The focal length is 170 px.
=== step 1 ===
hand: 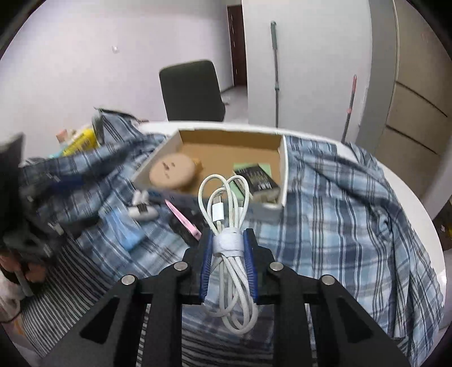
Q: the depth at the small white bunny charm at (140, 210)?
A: 23.5 centimetres
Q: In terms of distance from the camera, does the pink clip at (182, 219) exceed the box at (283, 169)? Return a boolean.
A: false
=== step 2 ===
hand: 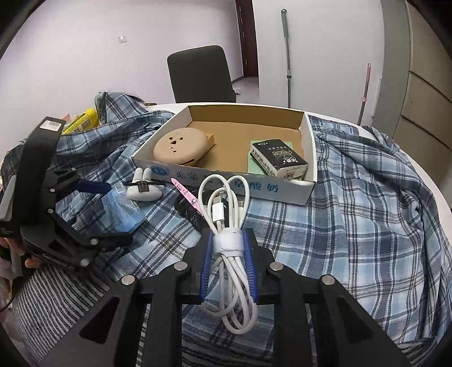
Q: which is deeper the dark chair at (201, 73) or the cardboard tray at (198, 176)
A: the dark chair
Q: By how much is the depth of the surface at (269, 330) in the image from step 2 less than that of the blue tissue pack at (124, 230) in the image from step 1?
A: 11.1 centimetres
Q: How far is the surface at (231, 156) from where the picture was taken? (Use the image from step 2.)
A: 26.0 centimetres
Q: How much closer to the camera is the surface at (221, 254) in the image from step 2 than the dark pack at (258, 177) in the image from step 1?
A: 14.8 centimetres
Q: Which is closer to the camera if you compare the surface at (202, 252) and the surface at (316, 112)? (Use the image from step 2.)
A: the surface at (202, 252)
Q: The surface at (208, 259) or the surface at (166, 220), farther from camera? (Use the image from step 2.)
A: the surface at (166, 220)
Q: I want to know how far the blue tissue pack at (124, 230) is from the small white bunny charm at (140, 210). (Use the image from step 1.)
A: 4.0 centimetres
